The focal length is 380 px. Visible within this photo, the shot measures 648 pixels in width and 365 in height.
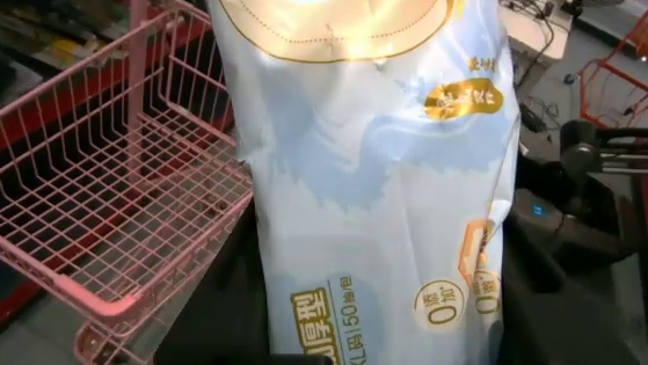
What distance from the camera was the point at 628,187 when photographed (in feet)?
6.985

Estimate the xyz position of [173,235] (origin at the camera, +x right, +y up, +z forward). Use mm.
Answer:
(-477, -169, 1217)

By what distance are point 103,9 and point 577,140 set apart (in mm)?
1613

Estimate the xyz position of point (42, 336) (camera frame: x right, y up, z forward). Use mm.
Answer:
(-716, -393, 988)

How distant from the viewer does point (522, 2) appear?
4.168ft

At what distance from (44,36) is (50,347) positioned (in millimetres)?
754

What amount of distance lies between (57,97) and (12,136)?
4.45 inches

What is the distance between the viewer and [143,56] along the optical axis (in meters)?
0.703

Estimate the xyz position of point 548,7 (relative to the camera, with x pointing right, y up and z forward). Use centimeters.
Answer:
(78.2, 61.1, 130.7)

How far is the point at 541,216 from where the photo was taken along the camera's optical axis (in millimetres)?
1364

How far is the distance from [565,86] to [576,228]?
1.607 meters

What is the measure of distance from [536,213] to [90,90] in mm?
1424

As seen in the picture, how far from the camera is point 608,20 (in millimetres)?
3148

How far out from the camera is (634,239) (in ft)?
5.236

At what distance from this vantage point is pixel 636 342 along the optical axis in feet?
4.898

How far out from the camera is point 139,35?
680 millimetres

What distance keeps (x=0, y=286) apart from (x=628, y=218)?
7.437ft

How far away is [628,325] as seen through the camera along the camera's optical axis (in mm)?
1546
